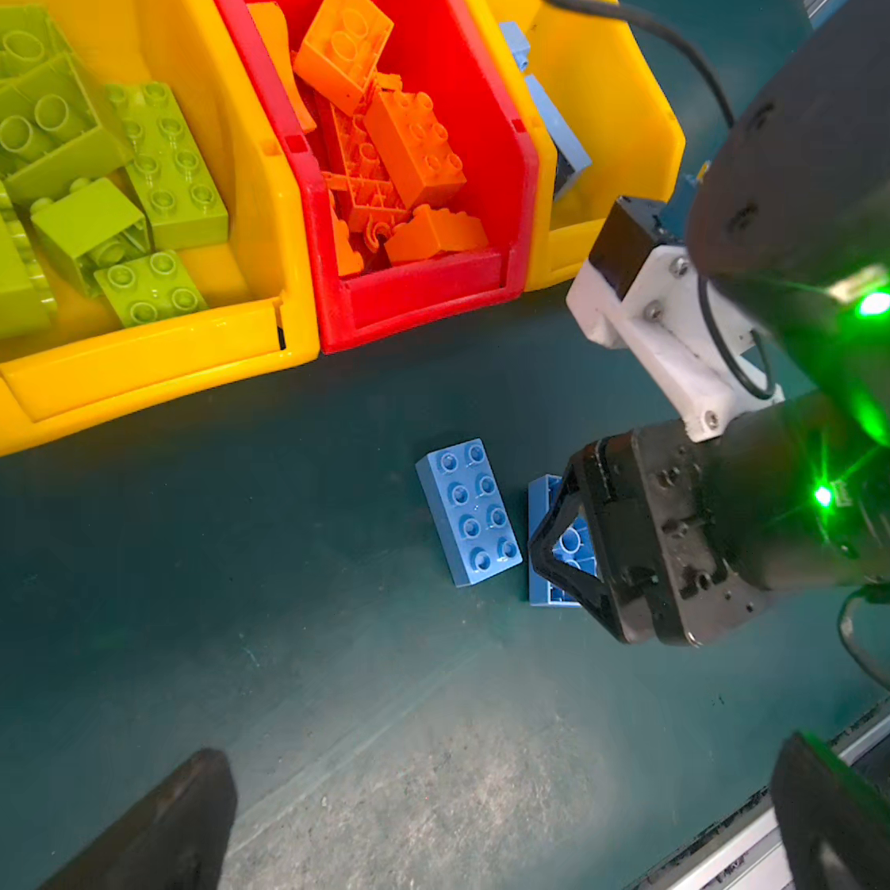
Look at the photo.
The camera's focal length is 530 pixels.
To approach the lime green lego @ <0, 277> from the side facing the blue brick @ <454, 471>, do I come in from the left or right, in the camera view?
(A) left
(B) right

B

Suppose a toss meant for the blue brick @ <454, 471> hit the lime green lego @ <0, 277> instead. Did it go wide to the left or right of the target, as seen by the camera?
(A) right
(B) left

B

